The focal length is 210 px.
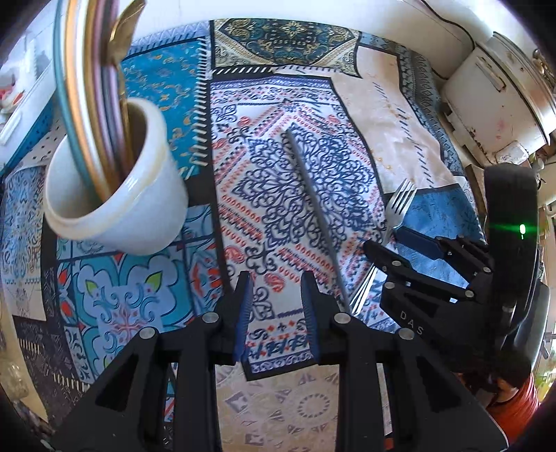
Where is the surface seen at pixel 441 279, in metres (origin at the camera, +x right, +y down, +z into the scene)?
(0.199, 0.067, 0.198)

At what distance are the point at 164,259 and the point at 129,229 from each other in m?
0.066

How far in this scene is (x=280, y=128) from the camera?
0.699 feet

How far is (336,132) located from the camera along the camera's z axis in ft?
0.732

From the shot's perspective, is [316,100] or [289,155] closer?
[289,155]

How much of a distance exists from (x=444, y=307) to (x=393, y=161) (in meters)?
0.194

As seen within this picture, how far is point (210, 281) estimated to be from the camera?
0.159m

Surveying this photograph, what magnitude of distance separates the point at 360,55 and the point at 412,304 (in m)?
0.392

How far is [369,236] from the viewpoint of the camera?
0.638ft

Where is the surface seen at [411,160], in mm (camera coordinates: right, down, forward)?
(180, -86, 239)

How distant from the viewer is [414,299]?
0.353 feet

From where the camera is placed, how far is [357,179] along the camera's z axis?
0.688ft

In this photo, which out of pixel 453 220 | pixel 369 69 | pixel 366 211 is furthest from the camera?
pixel 369 69

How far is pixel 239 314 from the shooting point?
85mm

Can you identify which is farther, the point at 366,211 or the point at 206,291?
the point at 366,211

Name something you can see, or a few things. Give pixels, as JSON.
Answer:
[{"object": "gold spoon", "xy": [123, 31]}]

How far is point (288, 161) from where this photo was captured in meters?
0.203

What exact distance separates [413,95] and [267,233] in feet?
1.281
